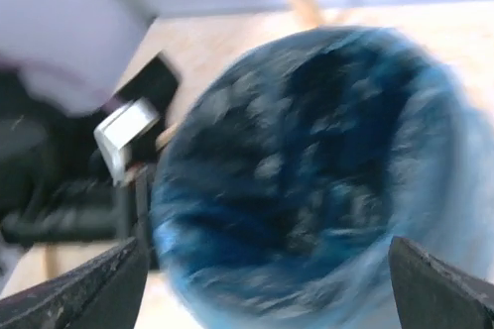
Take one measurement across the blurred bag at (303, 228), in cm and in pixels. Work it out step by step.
True size ≈ 22.0 cm
Endpoints: (186, 307), (479, 112)
Size in pixels = √((479 - 186)² + (307 - 112)²) = 352 px
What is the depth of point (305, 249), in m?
0.417
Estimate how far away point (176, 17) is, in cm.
90.9
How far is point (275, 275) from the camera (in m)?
0.275
